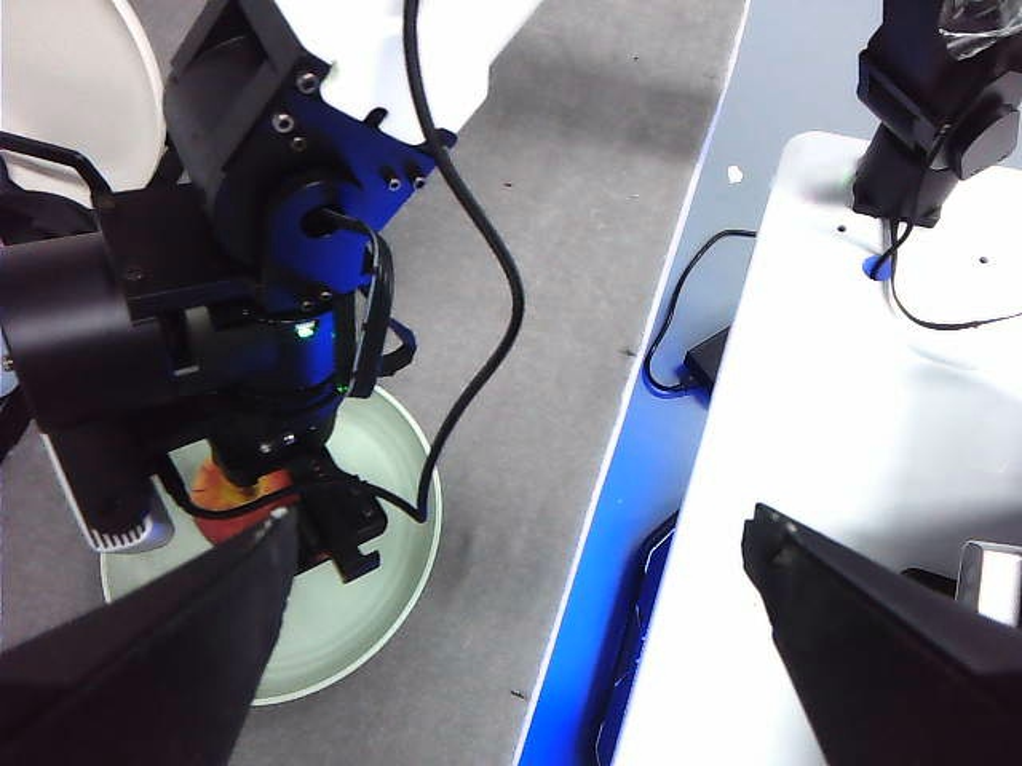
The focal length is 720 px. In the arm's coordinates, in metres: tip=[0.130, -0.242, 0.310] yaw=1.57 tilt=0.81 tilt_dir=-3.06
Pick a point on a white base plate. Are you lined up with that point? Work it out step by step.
White base plate: at (339, 623)
Going straight down, the gripper lands at: (575, 667)
Offset right in the image ≈ -0.135 m
Offset up in the image ≈ 0.025 m
Image right, in the arm's axes = (cos(yaw), sin(yaw)) = (cos(1.57), sin(1.57)) = (0.001, 1.000)
Image up, in the arm's axes = (-sin(yaw), cos(yaw)) = (-1.000, 0.001)
Move = offset right * image right + offset up * image up = -0.135 * (0.001, 1.000) + 0.025 * (-1.000, 0.001) = (-0.025, -0.135) m
Goal = tip + move = (0.130, -0.242) + (-0.025, -0.135) = (0.105, -0.377) m
Distance to move = sqrt((-0.025)^2 + (-0.135)^2) = 0.137 m
Lined up (within 0.02 m)? 0.137 >= 0.02, so no
